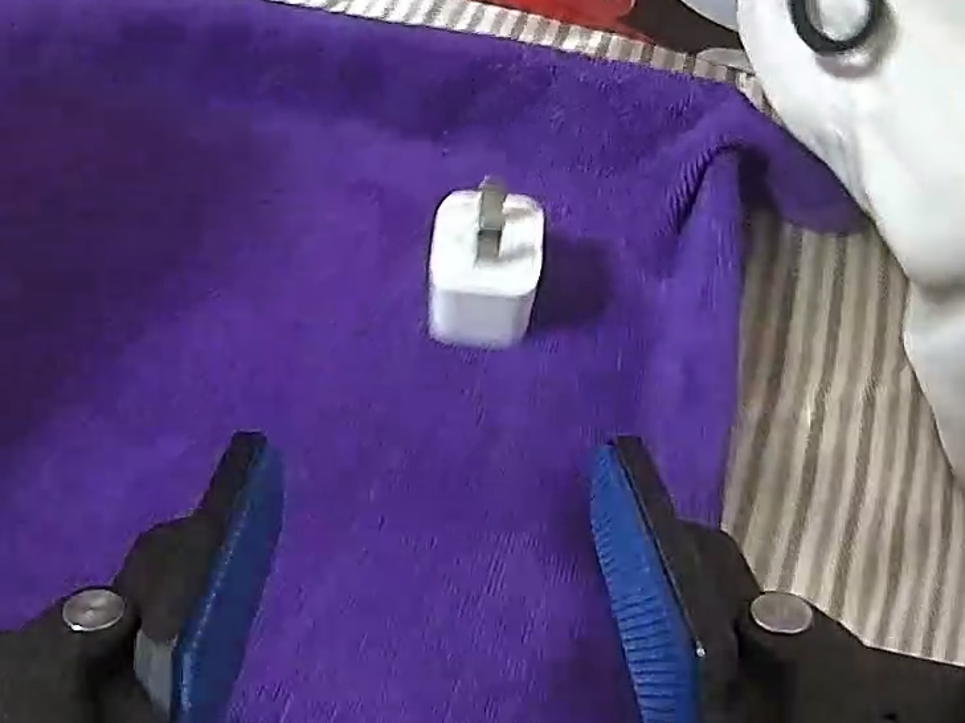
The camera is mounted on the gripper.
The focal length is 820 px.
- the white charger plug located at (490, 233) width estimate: 2.7 centimeters.
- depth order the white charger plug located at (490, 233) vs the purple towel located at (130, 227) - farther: The purple towel.
